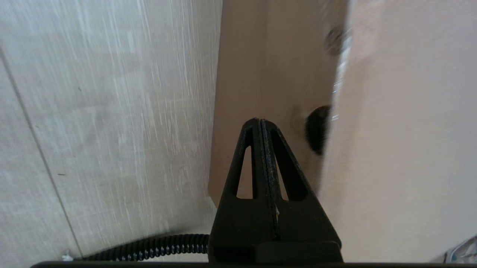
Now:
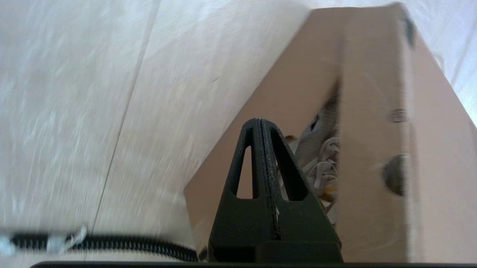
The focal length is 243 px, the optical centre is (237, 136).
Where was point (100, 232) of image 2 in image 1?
[91, 251]
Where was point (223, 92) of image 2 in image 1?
[164, 7]
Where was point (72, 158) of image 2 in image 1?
out of view
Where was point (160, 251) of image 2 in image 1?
[174, 249]
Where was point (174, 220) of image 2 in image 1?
[179, 207]
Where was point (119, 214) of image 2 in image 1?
[104, 224]
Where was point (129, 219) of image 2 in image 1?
[120, 225]
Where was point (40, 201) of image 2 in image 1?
out of view
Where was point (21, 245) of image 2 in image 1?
out of view
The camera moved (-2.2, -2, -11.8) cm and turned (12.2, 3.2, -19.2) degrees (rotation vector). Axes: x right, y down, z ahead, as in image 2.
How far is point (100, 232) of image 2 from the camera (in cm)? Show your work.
Same point in image 1: (91, 251)
Lens distortion: small
Corrected for the turn = (91, 251) rotated by (-12.2, -3.2, 19.2) degrees = (9, 259)
Disparity in x = 9 - 100 = -91 px
Pixels from centre = 9 - 237 = -228 px
Depth = (focal length · move right - pixels from centre · move ahead) / disparity = (243 · (-2.2) - (-228) · (-11.8)) / (-91) = (-534.6 - 2690.4) / (-91) = -3225 / (-91) = 35.4 cm
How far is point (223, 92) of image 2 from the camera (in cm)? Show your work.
Same point in image 1: (164, 7)
Lens distortion: small
Corrected for the turn = (164, 7) rotated by (-12.2, -3.2, 19.2) degrees = (192, 48)
Disparity in y = 48 - 92 = -44 px
Pixels from centre = 48 - 136 = -88 px
Depth = (focal length · move down - pixels from centre · move ahead) / disparity = (243 · (-2) - (-88) · (-11.8)) / (-44) = (-486 - 1038.4) / (-44) = -1524.4 / (-44) = 34.6 cm
